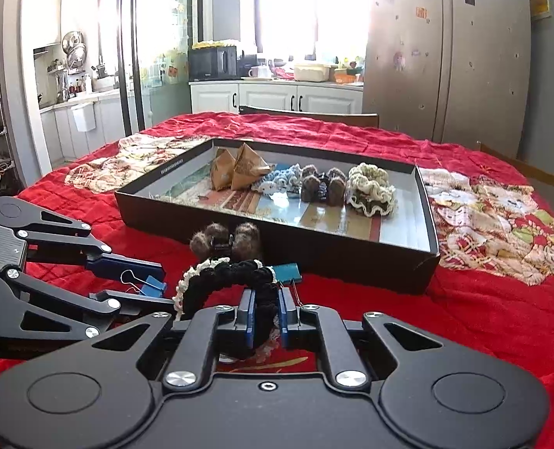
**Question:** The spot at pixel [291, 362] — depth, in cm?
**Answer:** Approximately 16.4 cm

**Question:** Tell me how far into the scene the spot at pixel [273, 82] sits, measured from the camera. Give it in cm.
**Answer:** Approximately 181.2 cm

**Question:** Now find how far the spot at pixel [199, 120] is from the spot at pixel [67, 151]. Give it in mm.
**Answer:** Approximately 3292 mm

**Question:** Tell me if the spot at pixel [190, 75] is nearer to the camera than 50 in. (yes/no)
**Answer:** No

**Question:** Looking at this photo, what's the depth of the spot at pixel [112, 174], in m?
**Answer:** Approximately 0.434 m

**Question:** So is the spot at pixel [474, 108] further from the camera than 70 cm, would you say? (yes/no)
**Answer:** Yes

